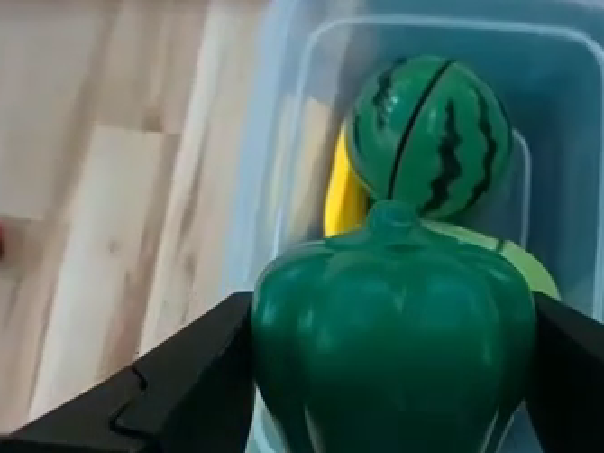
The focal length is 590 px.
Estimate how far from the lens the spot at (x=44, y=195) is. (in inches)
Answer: It's 11.3 in away.
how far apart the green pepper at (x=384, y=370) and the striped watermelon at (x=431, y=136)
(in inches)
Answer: Around 5.0 in, point to point.
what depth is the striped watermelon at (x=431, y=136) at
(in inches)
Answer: I'd say 7.6 in.
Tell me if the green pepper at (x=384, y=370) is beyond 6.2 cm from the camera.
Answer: Yes.
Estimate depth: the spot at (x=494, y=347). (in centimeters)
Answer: 8.3 cm.
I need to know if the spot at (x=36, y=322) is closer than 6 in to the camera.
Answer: No.
